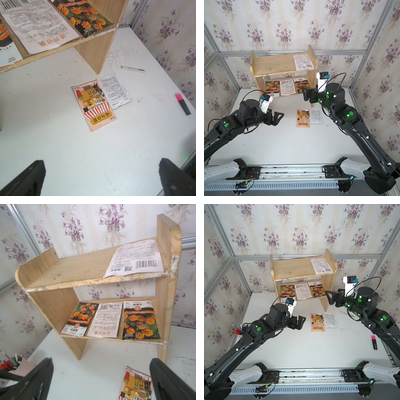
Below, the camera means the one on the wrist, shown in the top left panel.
Q: Measured only along the gripper's pointing direction, how far away from the fingertips is the pink seed bag at (94,104)? [cm] Roughly is fine. Use a full sentence.
A: Ignoring sideways offset, the pink seed bag at (94,104) is ahead of the fingertips along the approach axis by 33 centimetres.
